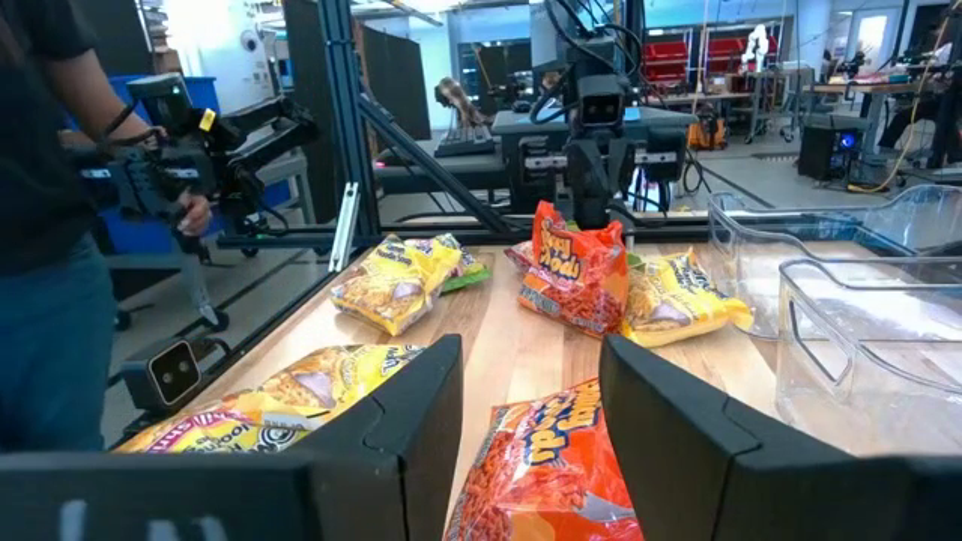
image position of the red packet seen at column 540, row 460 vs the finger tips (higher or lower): lower
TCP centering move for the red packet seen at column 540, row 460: right: 2 centimeters, down: 12 centimeters
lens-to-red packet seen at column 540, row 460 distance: 25 centimeters
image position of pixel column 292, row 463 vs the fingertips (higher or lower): lower
